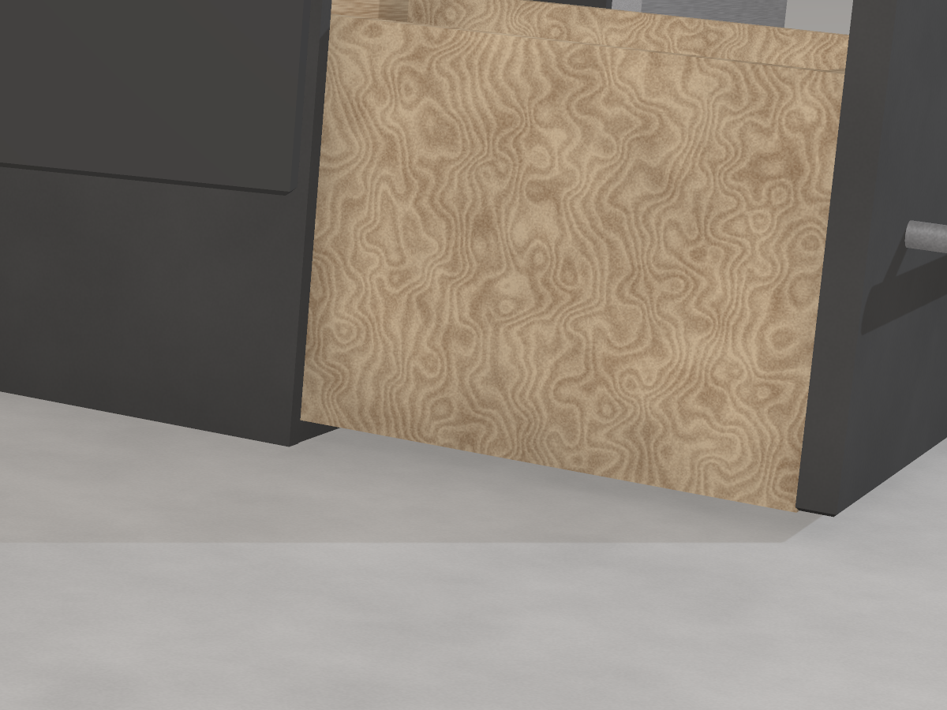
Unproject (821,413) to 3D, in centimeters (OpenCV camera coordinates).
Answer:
(9.6, 1.6, 69.1)

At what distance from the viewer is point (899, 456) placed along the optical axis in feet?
2.466

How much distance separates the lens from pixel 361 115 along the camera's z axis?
73.8cm

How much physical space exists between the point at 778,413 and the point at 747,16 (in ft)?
6.453

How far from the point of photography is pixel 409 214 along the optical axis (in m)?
0.736

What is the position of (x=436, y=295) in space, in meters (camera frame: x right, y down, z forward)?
(-0.011, -0.018, 0.736)

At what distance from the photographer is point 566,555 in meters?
0.657

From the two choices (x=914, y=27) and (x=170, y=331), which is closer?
(x=914, y=27)

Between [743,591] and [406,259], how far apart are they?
161 mm

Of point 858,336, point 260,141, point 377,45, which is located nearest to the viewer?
point 260,141

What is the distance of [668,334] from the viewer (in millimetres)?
708

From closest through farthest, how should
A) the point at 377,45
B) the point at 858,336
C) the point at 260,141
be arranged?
1. the point at 260,141
2. the point at 858,336
3. the point at 377,45

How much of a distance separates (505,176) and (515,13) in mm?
227

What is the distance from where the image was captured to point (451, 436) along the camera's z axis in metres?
0.741

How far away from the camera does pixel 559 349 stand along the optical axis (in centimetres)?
72.3

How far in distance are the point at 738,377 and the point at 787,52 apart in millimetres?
228

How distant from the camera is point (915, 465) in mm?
802

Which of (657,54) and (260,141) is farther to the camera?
(657,54)

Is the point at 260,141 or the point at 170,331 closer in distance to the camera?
the point at 260,141

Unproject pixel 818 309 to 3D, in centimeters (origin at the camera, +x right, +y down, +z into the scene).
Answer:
(9.5, -1.2, 68.7)

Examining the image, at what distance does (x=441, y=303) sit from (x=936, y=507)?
160mm

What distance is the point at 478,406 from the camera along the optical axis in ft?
2.414

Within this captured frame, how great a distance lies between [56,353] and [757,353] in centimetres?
22.6
